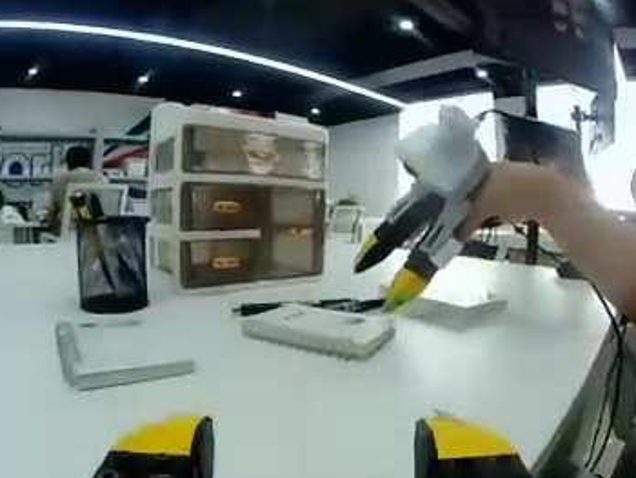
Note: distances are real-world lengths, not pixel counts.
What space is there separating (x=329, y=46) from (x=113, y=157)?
3.368 meters

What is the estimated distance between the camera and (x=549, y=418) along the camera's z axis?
16.9 centimetres

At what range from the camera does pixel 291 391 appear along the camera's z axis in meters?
0.220

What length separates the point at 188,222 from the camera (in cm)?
44.2

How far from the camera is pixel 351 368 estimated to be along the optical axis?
0.842 ft

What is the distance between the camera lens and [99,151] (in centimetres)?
473.2

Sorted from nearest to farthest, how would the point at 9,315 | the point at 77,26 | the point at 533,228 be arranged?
the point at 9,315, the point at 533,228, the point at 77,26

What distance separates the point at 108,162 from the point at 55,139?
2.939 feet

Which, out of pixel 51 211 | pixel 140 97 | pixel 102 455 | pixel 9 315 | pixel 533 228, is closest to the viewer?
pixel 102 455

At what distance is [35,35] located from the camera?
3.012m

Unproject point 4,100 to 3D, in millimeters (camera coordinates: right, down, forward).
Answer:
(-4365, -1911, 3742)

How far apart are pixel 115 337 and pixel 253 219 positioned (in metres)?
0.272

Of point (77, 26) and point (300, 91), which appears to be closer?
point (77, 26)

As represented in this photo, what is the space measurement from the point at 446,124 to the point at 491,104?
17.050ft

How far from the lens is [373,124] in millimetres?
5725

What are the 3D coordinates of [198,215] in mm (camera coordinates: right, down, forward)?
(-144, -28, 449)

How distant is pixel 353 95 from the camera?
18.329 feet

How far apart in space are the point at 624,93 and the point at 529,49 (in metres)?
3.932

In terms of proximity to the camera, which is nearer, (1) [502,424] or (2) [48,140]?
(1) [502,424]

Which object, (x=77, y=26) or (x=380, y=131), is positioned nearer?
(x=77, y=26)

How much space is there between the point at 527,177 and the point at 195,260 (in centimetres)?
38.6

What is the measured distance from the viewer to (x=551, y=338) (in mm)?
300

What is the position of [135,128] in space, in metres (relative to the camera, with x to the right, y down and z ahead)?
(-2.740, -1.658, 5.126)
